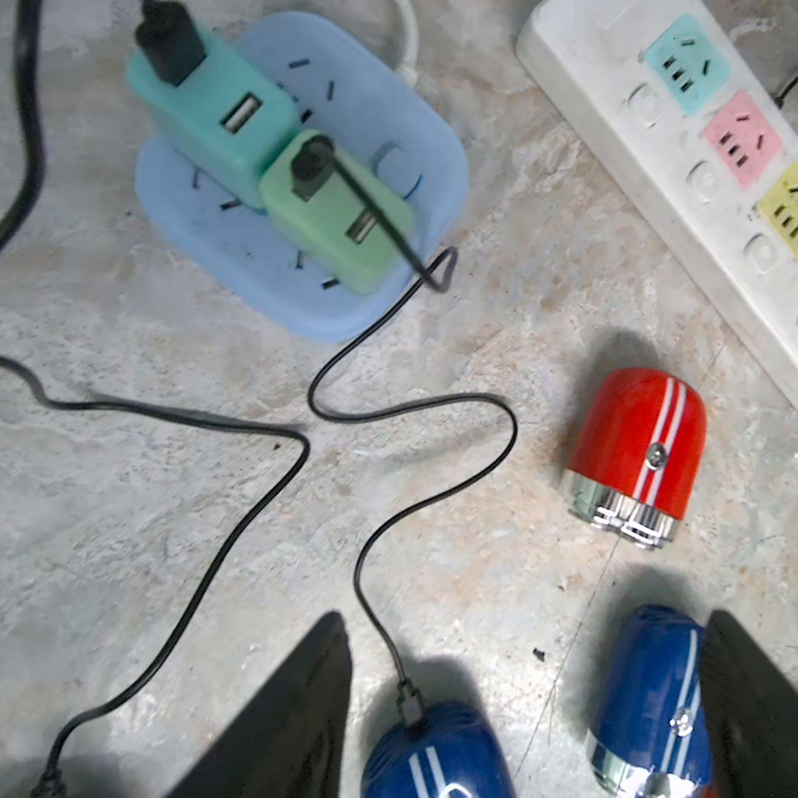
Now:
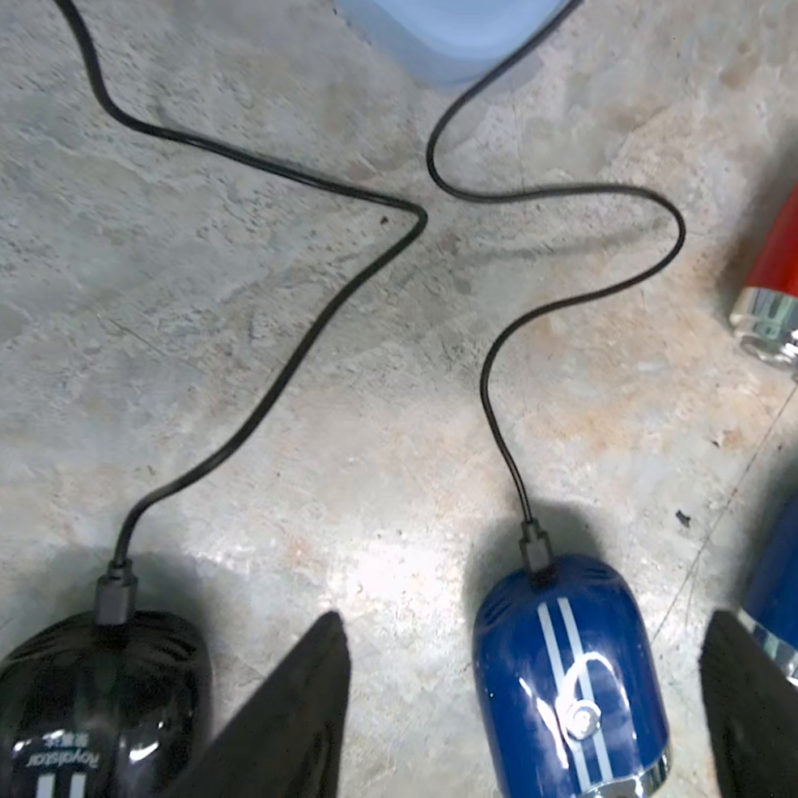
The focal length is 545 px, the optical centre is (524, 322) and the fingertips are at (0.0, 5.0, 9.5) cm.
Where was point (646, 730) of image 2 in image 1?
out of view
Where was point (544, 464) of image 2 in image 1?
[419, 626]
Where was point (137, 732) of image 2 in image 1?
out of view
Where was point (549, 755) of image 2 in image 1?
out of view
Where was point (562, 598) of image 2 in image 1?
[430, 746]
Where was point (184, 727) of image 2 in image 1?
out of view
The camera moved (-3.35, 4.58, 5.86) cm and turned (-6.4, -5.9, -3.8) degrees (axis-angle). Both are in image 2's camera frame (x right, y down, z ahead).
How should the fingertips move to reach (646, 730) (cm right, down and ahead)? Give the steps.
Same point in image 1: out of view, so can't triangulate
Depth by eye ≈ 16.6 cm
Right of the camera ≈ 3.7 cm
Down from the camera ≈ 11.6 cm
Offset = (right, down, depth) - fingertips = (3.7, 11.6, 16.6) - (0.0, 5.0, 9.5) = (3.7, 6.6, 7.1) cm
Between the fingers? no
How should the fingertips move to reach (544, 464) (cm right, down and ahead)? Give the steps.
Same point in image 1: (419, 626)
Lens distortion: small
Without the rotation = (419, 626) rotated by (6.4, 5.9, 3.8) degrees = (464, 541)
Parallax in x = 464 - 544 = -80 px
Pixels from centre = 464 - 524 = -60 px
Depth = (focal length × move right - pixels from centre × move ahead) / parallax = (545 × (-3.35) - (-60) × 5.86) / (-80) = (-1825.75 - (-351.6)) / (-80) = -1474.15 / (-80) = 18.4 cm
Right of the camera ≈ 0.7 cm
Down from the camera ≈ 4.5 cm
Offset = (right, down, depth) - fingertips = (0.7, 4.5, 18.4) - (0.0, 5.0, 9.5) = (0.7, -0.5, 8.9) cm
Between the fingers? no
